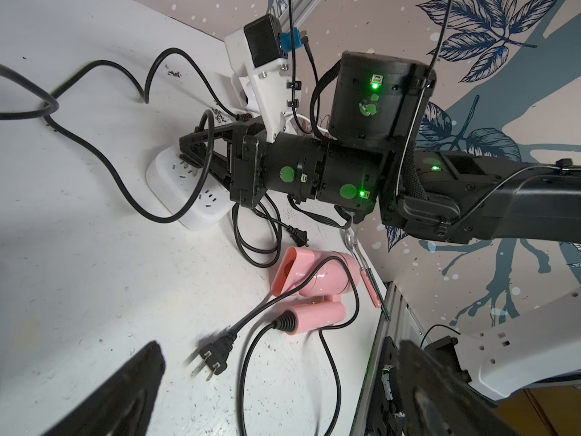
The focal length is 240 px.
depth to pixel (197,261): 276mm
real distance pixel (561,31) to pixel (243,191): 612mm
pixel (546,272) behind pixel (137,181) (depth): 287mm
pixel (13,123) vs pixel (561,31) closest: pixel (13,123)
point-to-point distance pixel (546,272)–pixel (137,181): 778mm
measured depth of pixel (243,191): 225mm
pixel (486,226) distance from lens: 212mm
